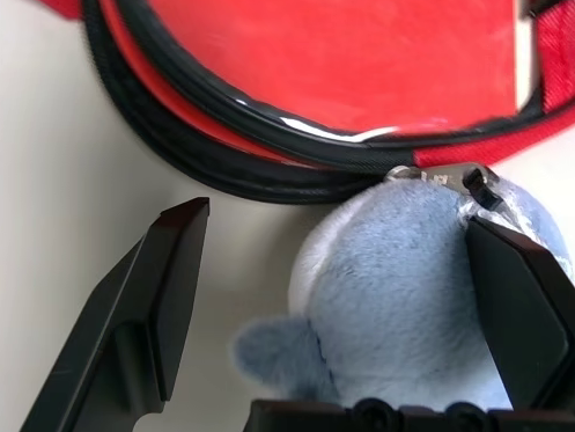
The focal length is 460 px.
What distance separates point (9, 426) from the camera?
171mm

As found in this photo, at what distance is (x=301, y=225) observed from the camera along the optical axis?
187mm

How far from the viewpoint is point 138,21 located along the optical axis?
0.151 meters

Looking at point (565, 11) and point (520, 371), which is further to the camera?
point (565, 11)

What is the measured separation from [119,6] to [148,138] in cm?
4.7

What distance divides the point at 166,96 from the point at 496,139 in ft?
0.429

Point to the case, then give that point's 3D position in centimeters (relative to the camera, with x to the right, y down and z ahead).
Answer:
[278,168], at (-0.4, -1.9, 17.8)

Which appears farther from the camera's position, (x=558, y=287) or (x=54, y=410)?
(x=558, y=287)

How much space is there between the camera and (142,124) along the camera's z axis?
175 millimetres

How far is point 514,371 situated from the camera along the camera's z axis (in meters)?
0.097

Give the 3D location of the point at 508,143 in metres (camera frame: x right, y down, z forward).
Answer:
(0.091, -0.030, 0.185)

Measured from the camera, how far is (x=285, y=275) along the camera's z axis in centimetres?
18.5

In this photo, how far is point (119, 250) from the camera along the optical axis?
176 mm

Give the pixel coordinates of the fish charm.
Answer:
(415, 304)

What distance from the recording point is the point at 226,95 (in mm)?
153

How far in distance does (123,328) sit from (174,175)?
0.349 ft

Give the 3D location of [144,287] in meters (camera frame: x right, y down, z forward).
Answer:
(-0.027, 0.013, 0.087)

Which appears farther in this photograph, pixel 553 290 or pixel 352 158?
pixel 352 158

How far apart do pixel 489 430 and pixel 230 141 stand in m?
0.128
